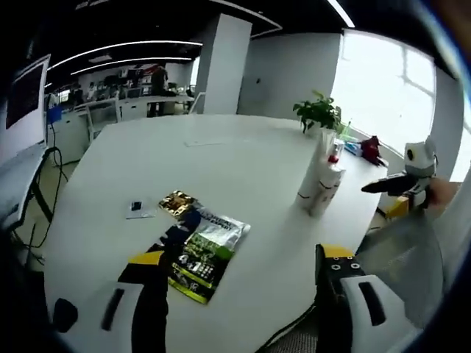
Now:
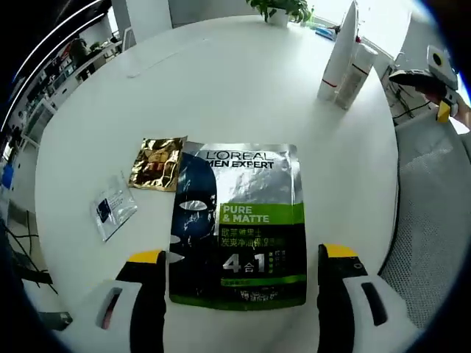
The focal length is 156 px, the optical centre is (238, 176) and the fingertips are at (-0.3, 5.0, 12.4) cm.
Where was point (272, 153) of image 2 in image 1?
[234, 224]
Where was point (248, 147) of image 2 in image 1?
[225, 217]
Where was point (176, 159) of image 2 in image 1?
[187, 207]
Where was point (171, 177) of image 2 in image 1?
[180, 213]
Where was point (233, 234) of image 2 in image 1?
[193, 247]
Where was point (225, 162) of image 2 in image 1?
[209, 218]
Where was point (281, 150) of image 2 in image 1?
[240, 225]
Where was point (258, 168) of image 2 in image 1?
[223, 227]
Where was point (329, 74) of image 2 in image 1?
[302, 188]
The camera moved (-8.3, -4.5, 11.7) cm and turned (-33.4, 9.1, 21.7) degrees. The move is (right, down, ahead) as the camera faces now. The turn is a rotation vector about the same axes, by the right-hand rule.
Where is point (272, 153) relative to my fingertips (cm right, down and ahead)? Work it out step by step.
In image 1: (234, 224)
Lens distortion: small
With the camera's turn undone = (234, 224) rotated by (33.4, -9.1, -21.7) degrees = (210, 135)
Disparity in x = 210 - 272 = -62 px
Pixels from centre = 210 - 238 = -28 px
Depth = (focal length * move right - pixels from centre * move ahead) / disparity = (156 * (-8.3) - (-28) * 11.7) / (-62) = (-1294.8 - (-327.6)) / (-62) = -967.2 / (-62) = 15.6 cm
Right of the camera = (x - centre x) * depth / focal length = (272 - 238) * 15.6 / 156 = 3.4 cm
Down from the camera = (y - centre y) * depth / focal length = (153 - 176) * 15.6 / 156 = -2.3 cm
Offset = (right, down, depth) - fingertips = (3.4, -2.3, 15.6) - (-0.3, 5.0, 12.4) = (3.7, -7.3, 3.2) cm
Between the fingers? no
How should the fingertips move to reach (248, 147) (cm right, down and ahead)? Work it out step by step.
In image 1: (225, 217)
Lens distortion: small
With the camera's turn undone = (225, 217) rotated by (33.4, -9.1, -21.7) degrees = (198, 132)
Disparity in x = 198 - 248 = -50 px
Pixels from centre = 198 - 238 = -40 px
Depth = (focal length * move right - pixels from centre * move ahead) / disparity = (156 * (-8.3) - (-40) * 11.7) / (-50) = (-1294.8 - (-468)) / (-50) = -826.8 / (-50) = 16.5 cm
Right of the camera = (x - centre x) * depth / focal length = (248 - 238) * 16.5 / 156 = 1.1 cm
Down from the camera = (y - centre y) * depth / focal length = (147 - 176) * 16.5 / 156 = -3.1 cm
Offset = (right, down, depth) - fingertips = (1.1, -3.1, 16.5) - (-0.3, 5.0, 12.4) = (1.4, -8.1, 4.1) cm
Between the fingers? no
